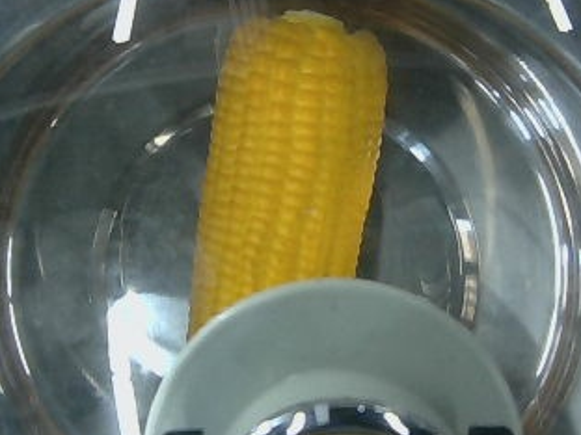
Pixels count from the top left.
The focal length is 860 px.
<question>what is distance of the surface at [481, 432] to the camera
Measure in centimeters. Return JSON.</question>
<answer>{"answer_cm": 16}</answer>
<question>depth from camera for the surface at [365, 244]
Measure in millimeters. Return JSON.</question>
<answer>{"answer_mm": 300}</answer>
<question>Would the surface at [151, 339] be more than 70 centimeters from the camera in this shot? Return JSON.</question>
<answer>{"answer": false}</answer>
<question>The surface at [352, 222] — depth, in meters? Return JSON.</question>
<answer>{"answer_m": 0.26}</answer>
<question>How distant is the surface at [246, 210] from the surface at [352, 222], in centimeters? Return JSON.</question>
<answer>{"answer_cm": 3}</answer>
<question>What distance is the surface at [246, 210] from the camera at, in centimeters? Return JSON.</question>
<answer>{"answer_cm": 25}</answer>
